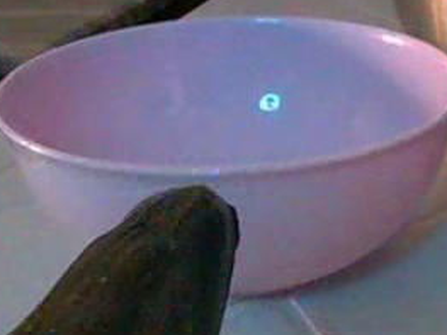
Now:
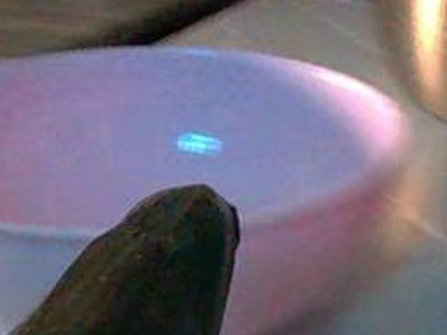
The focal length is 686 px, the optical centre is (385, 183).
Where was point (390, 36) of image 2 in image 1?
out of view
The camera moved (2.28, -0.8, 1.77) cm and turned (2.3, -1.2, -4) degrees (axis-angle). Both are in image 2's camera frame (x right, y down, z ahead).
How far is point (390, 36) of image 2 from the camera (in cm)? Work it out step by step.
Match in image 1: out of view, so can't triangulate
Depth ~ 37.7 cm
